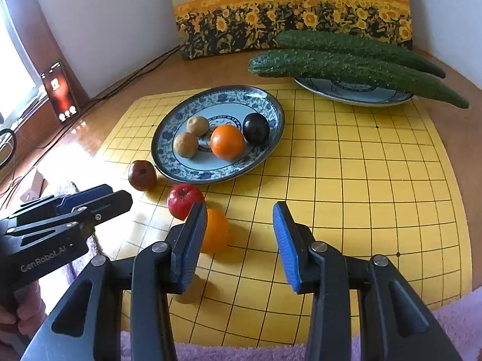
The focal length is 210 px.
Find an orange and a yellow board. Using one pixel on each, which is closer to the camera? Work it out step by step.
Orange: pixel (226, 138), depth ~ 18.0 cm
Yellow board: pixel (368, 177), depth ~ 15.8 cm
Comparison: 15.8 < 18.0
Closer: yellow board
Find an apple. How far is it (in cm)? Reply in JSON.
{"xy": [182, 195], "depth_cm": 15.4}
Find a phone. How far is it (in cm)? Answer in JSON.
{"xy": [65, 111], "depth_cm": 38.6}
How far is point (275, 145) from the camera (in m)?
0.18
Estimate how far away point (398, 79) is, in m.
0.16
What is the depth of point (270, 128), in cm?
21.0
